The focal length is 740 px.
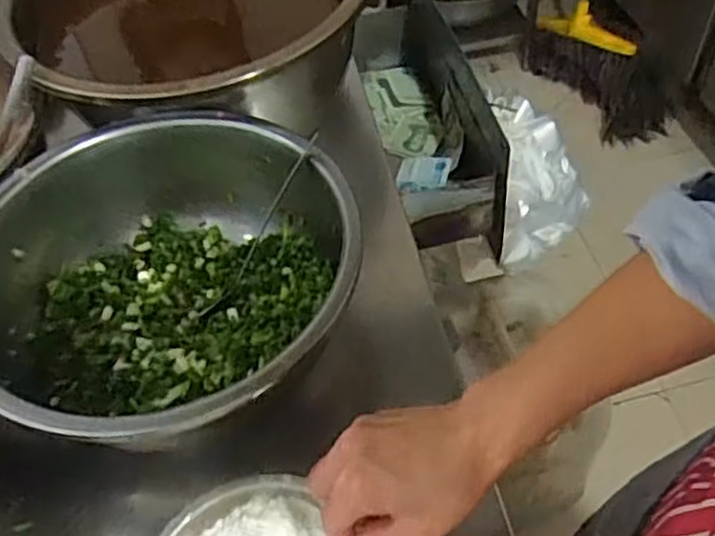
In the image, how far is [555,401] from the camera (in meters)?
0.379

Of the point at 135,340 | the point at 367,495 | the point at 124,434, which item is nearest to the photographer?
the point at 367,495

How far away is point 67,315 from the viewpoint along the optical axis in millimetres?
634

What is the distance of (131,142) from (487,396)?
0.389 metres

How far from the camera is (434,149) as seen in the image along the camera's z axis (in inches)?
39.86

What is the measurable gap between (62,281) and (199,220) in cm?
12.6

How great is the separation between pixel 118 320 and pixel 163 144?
0.152 meters

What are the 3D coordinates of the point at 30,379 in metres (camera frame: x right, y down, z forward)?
(-0.245, 0.084, 0.581)

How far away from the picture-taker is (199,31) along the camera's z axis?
0.974m

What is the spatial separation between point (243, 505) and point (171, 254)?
0.270 metres

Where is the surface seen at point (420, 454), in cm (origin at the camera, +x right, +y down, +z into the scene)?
(3.5, 9.9, 39.5)

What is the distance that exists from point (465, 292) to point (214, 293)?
1.794 feet

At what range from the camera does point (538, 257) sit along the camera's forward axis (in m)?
1.094

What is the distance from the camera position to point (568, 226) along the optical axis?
1064mm

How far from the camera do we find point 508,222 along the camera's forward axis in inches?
41.40

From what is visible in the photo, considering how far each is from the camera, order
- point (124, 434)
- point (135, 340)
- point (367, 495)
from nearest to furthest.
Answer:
point (367, 495), point (124, 434), point (135, 340)

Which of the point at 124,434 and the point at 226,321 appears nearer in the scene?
the point at 124,434

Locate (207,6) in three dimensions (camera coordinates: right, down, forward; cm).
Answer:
(-18.2, -32.4, 93.1)

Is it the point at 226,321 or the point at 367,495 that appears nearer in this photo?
the point at 367,495

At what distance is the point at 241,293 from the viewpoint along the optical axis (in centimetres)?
61.7

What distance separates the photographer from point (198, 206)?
684 millimetres

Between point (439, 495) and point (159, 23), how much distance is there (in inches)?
30.61

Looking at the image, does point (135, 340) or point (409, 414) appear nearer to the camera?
point (409, 414)
